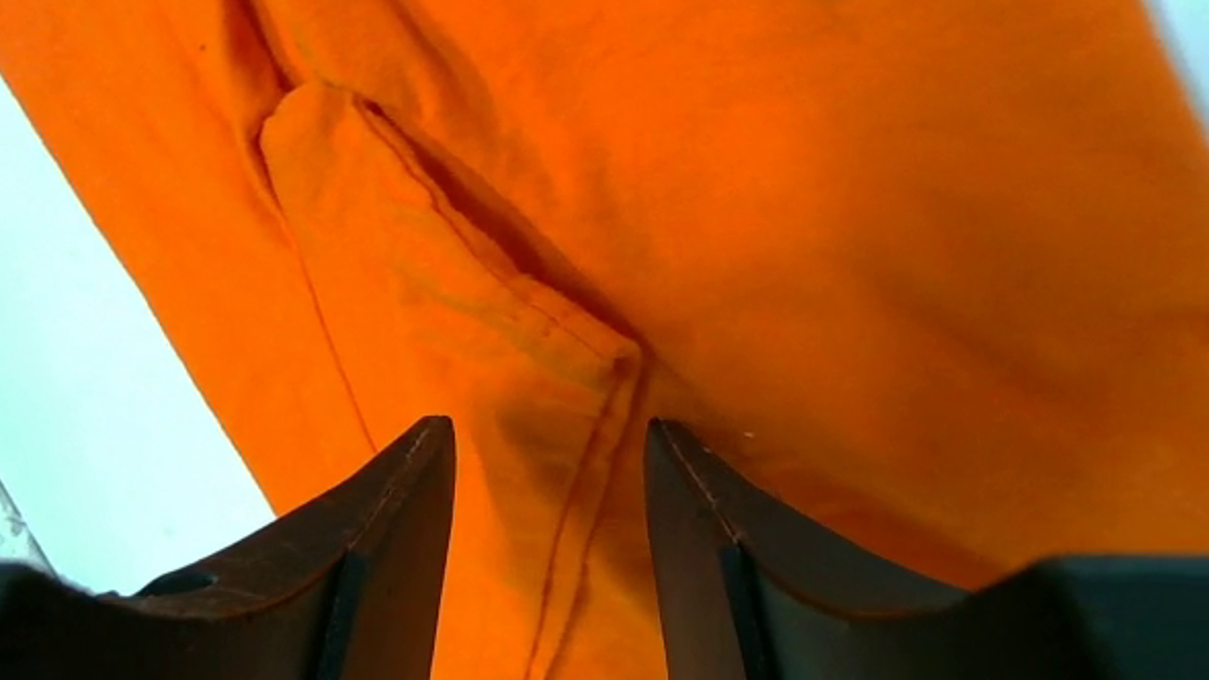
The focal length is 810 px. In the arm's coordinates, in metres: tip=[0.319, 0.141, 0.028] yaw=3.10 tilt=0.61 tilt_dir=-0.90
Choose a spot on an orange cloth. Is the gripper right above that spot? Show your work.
Orange cloth: pixel (787, 142)
Spot straight below the gripper: (567, 412)
Offset right in the image ~ 0.036 m
Offset up in the image ~ 0.054 m
Image right, in the arm's axes = (cos(yaw), sin(yaw)) = (cos(3.10), sin(3.10)) = (-0.999, 0.042)
Image up, in the arm's axes = (-sin(yaw), cos(yaw)) = (-0.042, -0.999)
Move = offset right * image right + offset up * image up = 0.036 * (-0.999, 0.042) + 0.054 * (-0.042, -0.999) = (-0.038, -0.052) m
Goal = tip + move = (0.319, 0.141) + (-0.038, -0.052) = (0.281, 0.089) m
Distance to move = sqrt((-0.038)**2 + (-0.052)**2) = 0.064 m
Lined up (within 0.02 m)? 0.064 >= 0.02, so no
